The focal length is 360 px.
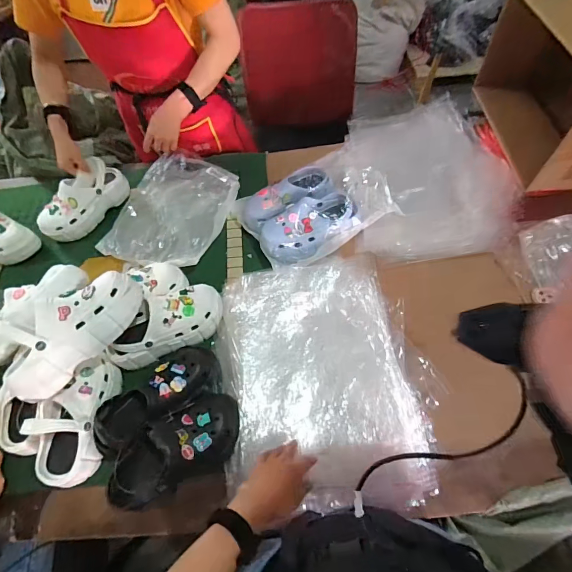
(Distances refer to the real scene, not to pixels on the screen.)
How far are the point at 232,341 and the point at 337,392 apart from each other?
8.88 inches

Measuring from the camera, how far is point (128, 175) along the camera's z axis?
1041 millimetres

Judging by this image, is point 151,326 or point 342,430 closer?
point 342,430

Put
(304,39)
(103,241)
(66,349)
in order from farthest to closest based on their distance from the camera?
1. (304,39)
2. (103,241)
3. (66,349)

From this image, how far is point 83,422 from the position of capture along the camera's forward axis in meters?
0.634

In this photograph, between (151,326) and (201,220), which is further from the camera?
(201,220)

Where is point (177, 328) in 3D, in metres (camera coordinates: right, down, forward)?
(-0.218, 0.085, 0.722)

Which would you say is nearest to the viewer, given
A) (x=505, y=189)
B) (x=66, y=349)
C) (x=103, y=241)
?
(x=66, y=349)

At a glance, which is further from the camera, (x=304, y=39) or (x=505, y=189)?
(x=304, y=39)

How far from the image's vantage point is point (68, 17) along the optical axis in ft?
2.333

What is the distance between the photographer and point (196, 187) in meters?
0.907

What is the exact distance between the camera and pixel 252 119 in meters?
1.467

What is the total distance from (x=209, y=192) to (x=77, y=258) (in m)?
0.397

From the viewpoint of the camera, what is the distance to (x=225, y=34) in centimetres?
74.4

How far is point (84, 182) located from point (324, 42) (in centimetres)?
92.1

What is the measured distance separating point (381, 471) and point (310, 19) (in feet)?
4.425

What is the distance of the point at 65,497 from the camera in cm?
64.2

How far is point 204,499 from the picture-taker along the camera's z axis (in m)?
0.633

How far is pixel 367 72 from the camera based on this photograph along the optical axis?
205.0cm

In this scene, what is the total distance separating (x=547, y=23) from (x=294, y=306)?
29.28 inches

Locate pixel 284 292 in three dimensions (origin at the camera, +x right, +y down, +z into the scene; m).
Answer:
(-0.003, 0.013, 0.760)

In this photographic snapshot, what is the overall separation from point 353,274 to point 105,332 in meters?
0.487

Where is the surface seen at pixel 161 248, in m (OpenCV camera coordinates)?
(-0.308, -0.091, 0.884)
